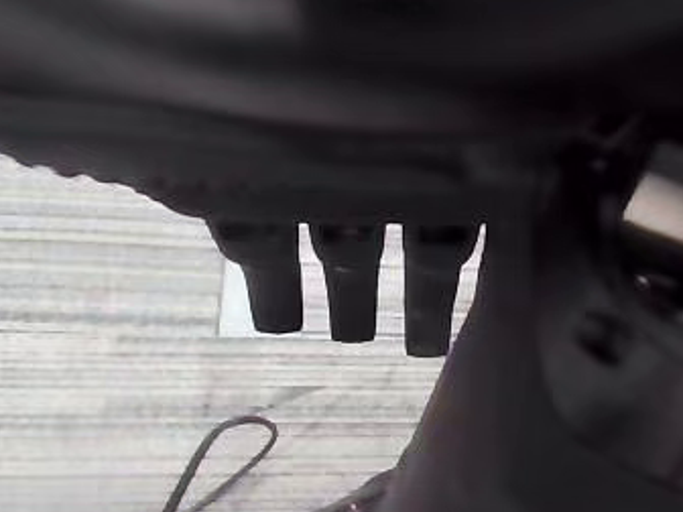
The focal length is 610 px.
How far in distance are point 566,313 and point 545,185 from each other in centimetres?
1.4

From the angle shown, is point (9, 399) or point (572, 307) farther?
point (9, 399)

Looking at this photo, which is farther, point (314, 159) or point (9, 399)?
point (9, 399)

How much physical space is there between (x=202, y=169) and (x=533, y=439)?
4.6 centimetres

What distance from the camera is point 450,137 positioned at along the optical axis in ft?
0.204

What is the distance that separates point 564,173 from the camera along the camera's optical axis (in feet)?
0.202

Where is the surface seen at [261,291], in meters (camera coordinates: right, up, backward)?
(-0.017, -0.008, -0.141)

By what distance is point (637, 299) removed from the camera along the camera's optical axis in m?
0.053

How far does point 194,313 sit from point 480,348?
684mm

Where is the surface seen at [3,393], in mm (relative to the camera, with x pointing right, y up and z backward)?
(-361, -152, -712)

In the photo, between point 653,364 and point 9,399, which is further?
point 9,399

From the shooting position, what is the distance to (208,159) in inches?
2.71

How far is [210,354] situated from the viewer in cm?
71.2

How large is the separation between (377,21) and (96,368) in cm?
72.8

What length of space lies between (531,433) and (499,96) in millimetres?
34

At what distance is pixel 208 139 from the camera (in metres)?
0.066

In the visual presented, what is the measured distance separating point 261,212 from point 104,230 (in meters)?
0.726

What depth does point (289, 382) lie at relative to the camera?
69.7 cm

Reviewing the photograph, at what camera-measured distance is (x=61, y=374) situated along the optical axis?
714 millimetres

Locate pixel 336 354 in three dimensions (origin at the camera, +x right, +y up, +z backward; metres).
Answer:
(-0.004, -0.114, -0.705)

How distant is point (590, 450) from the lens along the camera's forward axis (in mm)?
56
